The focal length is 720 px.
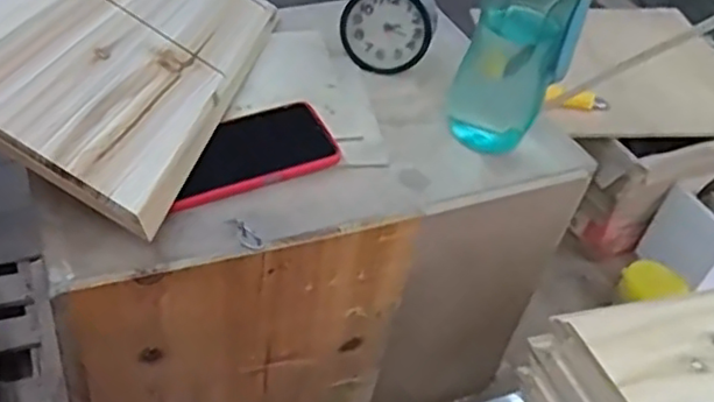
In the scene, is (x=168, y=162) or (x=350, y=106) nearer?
(x=168, y=162)

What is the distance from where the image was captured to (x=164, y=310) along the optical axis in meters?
0.542

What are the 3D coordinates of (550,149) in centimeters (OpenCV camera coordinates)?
(17.7, -4.8, 69.2)

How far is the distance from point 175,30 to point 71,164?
0.211 meters

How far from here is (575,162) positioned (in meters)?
0.688

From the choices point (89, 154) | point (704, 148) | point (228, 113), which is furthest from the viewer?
point (704, 148)

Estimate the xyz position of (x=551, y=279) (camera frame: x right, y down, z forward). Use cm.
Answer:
(27.6, 11.1, 108.0)

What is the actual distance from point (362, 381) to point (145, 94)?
0.378 metres

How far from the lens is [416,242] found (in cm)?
63.3

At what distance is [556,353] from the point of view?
0.599m

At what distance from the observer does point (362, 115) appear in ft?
2.254

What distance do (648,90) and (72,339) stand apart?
0.851 metres

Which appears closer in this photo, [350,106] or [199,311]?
[199,311]

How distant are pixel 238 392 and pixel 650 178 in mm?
636

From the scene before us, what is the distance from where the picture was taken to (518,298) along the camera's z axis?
811mm

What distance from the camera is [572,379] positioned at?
1.914ft

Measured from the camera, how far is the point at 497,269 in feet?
2.441

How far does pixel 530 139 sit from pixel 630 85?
43.3 cm

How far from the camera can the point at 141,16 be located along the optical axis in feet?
2.069

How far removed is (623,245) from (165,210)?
0.798 metres

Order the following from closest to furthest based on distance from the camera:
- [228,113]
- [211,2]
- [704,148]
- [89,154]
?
[89,154] → [228,113] → [211,2] → [704,148]

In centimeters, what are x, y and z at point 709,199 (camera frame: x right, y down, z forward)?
(48.1, -0.4, 105.7)

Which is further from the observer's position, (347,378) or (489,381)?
(489,381)
